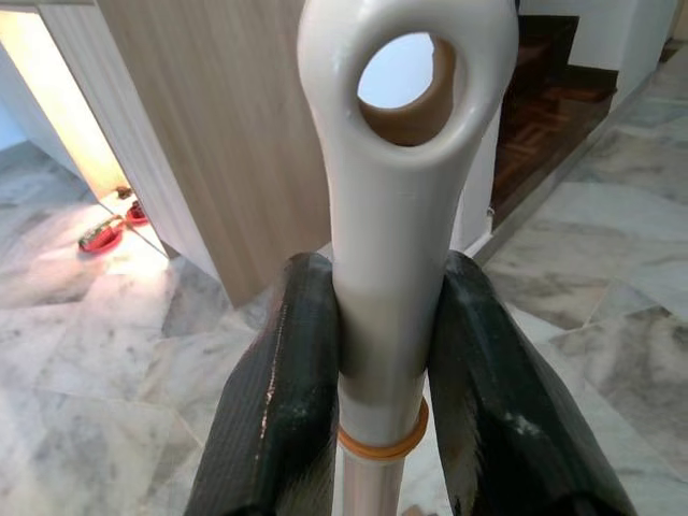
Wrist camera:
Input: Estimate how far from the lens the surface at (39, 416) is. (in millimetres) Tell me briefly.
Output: About 1031 mm from the camera.
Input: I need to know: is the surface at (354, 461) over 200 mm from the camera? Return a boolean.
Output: false
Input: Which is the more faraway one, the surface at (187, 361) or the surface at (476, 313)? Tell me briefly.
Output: The farther one is the surface at (187, 361).
